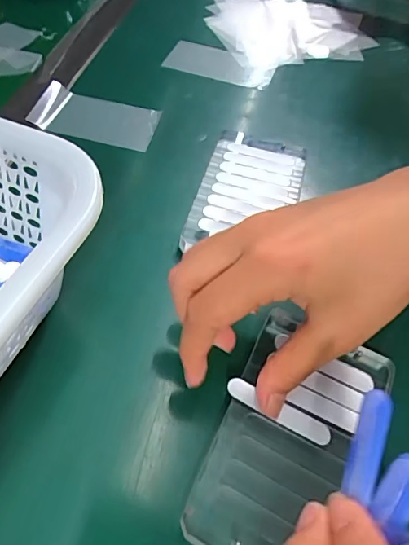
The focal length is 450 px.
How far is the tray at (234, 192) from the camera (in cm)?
32.9
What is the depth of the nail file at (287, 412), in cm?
22.2
